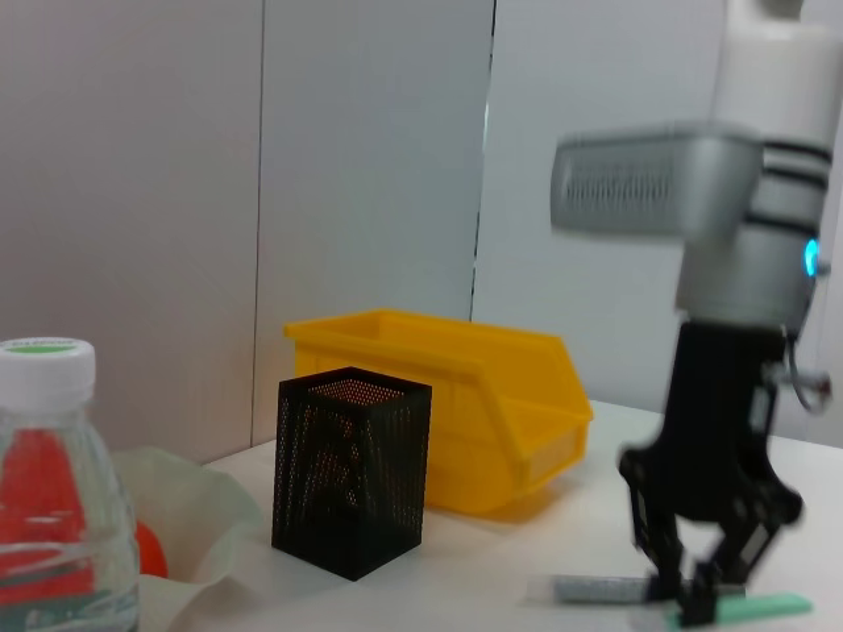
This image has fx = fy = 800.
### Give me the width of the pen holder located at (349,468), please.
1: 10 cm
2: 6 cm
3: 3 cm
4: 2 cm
1: 10 cm

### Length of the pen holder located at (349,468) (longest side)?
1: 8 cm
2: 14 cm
2: 14 cm

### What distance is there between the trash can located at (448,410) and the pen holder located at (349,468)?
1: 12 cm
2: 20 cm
1: 12 cm

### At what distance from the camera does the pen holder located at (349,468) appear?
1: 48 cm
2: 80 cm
1: 48 cm

